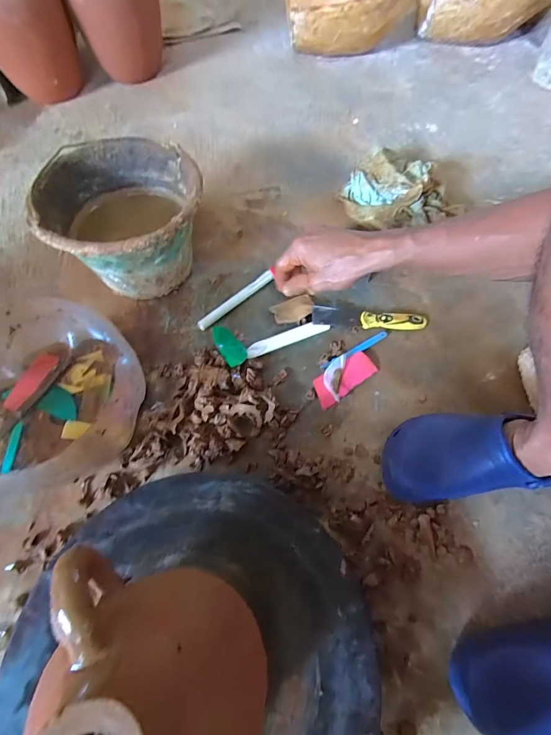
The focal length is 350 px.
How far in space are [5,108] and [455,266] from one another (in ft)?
4.173

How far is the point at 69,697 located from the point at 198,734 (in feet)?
0.241

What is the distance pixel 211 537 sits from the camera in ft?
1.214

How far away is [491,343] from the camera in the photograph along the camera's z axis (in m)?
0.580

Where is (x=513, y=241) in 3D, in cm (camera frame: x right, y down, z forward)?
(23.1, -12.3, 33.8)

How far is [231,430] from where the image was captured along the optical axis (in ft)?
1.640

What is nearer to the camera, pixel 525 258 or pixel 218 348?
pixel 525 258

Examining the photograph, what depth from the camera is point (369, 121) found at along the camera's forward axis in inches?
34.30

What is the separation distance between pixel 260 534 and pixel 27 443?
0.362 metres

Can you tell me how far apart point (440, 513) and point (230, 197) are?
2.325 feet

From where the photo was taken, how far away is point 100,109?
941 mm

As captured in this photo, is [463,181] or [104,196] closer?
[104,196]

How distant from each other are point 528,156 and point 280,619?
3.357ft

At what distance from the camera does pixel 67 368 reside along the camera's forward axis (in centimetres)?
53.2

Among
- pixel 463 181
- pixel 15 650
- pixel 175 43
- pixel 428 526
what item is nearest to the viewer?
pixel 15 650

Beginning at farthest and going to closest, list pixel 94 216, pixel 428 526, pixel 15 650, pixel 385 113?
pixel 385 113 → pixel 94 216 → pixel 428 526 → pixel 15 650

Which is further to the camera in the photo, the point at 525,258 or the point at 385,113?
the point at 385,113

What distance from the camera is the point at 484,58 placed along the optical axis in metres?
0.967

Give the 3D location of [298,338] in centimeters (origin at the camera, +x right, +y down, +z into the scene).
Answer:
(3.9, -4.8, 57.8)

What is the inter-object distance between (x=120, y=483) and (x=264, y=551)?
9.20 inches

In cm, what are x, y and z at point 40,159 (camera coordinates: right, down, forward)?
(-57.1, -50.3, 84.3)

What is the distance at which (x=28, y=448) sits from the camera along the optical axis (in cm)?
49.0

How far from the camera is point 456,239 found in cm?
35.5
